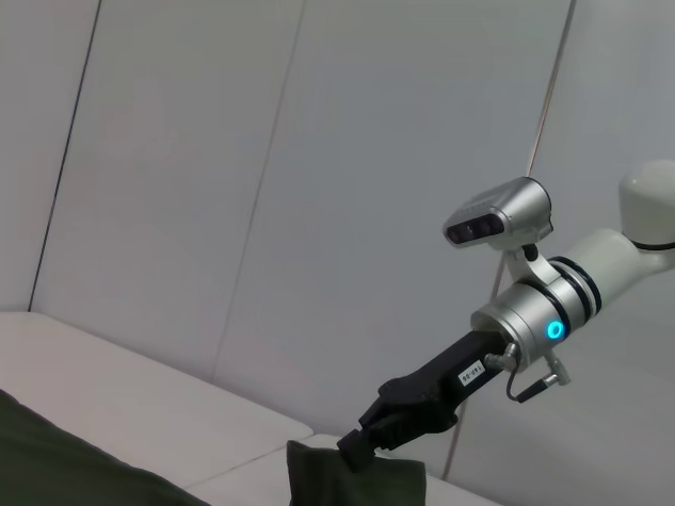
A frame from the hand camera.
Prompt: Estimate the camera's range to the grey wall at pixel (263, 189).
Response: 92.8 cm

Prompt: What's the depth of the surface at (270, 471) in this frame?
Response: 70.4 cm

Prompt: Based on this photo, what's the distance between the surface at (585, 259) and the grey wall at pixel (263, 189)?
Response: 51.2 cm

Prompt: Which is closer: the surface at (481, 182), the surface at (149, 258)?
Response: The surface at (481, 182)

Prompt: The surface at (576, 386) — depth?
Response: 75.0 cm

